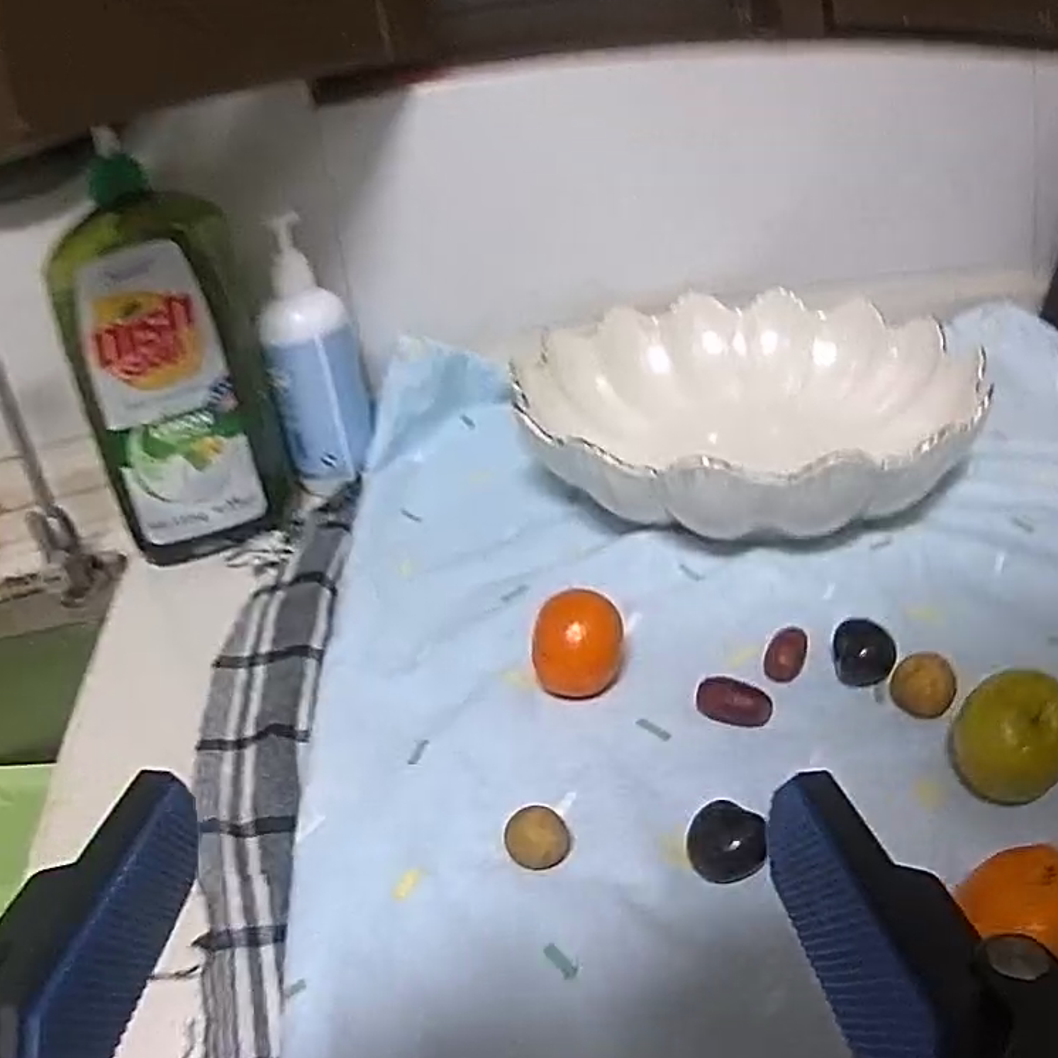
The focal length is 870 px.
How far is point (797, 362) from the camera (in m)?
0.57
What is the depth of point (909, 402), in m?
0.50
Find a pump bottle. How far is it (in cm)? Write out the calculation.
Pixel: (316, 365)
Opposite edges: (277, 218), (347, 483)
Apparent size = √((347 − 277)² + (483 − 218)²) = 274 px
Real size ≈ 17.7 cm
Depth = focal length × real size ÷ apparent size = 870 × 17.7 ÷ 274 = 56.2 cm
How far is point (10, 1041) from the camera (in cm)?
6.1
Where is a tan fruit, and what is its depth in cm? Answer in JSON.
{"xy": [536, 837], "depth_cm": 28.9}
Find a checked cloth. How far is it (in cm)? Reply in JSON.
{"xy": [267, 719], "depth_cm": 38.5}
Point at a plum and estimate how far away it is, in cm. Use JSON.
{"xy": [728, 840], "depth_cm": 26.9}
